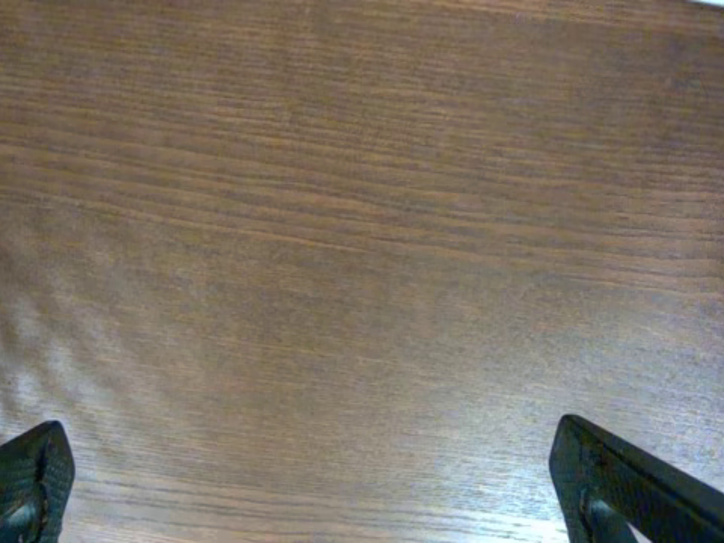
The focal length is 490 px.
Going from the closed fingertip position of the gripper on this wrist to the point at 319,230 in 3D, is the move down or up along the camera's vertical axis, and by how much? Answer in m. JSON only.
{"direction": "up", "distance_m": 0.053}

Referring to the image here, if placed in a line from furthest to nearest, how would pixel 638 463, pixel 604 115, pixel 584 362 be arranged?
pixel 584 362 > pixel 604 115 > pixel 638 463

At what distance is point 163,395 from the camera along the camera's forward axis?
0.803 ft

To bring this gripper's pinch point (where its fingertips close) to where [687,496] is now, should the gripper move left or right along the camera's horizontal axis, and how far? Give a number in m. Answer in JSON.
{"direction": "right", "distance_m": 0.054}

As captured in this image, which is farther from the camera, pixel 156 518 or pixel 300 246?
pixel 156 518

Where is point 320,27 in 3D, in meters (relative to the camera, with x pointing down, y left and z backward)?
(-0.104, 0.018, -0.207)

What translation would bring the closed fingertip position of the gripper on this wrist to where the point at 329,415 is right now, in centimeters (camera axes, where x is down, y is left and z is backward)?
(3.9, 0.7, -15.2)

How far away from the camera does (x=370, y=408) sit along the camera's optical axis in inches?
9.67

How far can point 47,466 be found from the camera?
3.23 inches

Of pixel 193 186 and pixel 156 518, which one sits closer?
pixel 193 186

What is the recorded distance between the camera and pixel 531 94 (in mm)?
213

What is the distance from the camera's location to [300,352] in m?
0.239

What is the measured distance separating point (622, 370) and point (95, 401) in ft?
0.863

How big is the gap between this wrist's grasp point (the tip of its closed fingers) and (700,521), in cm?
6.0

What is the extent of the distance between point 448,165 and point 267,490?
7.45 inches

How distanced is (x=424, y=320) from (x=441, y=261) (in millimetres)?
29

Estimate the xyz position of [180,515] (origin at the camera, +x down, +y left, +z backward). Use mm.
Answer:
(134, 100, -259)

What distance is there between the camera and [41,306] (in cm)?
23.5

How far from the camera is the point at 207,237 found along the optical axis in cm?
22.7

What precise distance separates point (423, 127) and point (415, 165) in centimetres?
1.6

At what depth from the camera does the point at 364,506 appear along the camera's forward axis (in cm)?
25.7

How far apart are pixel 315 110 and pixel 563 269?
5.18 inches

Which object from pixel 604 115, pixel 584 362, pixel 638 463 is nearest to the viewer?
pixel 638 463

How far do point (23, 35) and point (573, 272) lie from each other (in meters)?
0.272

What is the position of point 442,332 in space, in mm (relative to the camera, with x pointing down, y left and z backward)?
(29, -37, -237)

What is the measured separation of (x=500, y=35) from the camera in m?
0.208

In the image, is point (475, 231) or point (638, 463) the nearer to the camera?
point (638, 463)
